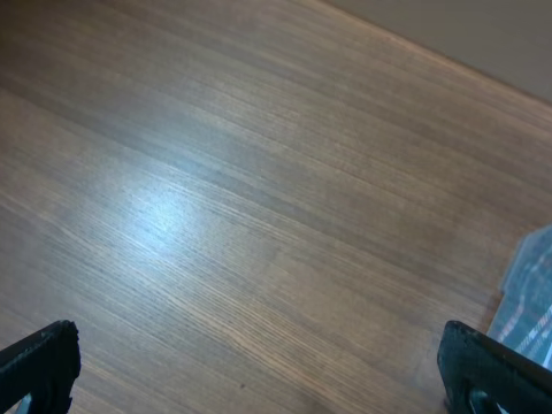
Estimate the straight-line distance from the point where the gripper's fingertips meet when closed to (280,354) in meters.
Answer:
0.269

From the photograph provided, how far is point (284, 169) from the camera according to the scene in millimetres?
392

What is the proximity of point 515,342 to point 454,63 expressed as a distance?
300 mm

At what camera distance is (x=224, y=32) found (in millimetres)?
435

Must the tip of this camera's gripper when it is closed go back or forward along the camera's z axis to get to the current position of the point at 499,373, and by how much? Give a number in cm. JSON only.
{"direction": "back", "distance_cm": 2.2}

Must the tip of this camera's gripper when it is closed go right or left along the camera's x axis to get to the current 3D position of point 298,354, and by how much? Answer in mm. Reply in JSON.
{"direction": "right", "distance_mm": 25}

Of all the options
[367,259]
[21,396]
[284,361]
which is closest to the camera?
[21,396]

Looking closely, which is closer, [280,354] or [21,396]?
[21,396]

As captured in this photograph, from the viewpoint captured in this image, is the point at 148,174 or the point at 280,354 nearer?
the point at 280,354

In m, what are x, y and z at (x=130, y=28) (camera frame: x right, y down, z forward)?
(-0.173, -0.212, 0.435)

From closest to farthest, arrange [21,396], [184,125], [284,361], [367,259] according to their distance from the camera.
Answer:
1. [21,396]
2. [284,361]
3. [367,259]
4. [184,125]

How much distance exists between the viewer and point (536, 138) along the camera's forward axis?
1.334ft

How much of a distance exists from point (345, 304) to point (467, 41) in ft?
0.988

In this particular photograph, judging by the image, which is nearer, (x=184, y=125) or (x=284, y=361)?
(x=284, y=361)

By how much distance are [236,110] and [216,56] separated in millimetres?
74

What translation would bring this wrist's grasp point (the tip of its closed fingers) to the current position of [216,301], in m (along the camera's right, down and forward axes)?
(-0.052, 0.057, 0.260)

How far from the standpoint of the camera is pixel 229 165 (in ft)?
1.285

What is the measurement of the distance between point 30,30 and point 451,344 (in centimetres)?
53.7

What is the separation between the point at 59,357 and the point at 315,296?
29.2cm

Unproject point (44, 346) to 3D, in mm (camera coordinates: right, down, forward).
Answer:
(-50, 30, 78)

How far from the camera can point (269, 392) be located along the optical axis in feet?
1.100

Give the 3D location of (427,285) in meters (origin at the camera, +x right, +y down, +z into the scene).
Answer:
(0.145, 0.076, 0.364)

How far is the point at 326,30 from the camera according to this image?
0.438 metres

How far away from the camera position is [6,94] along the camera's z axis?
1.340ft

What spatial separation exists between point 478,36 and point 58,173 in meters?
0.458

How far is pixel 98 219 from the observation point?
0.373 m

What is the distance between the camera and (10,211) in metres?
0.373
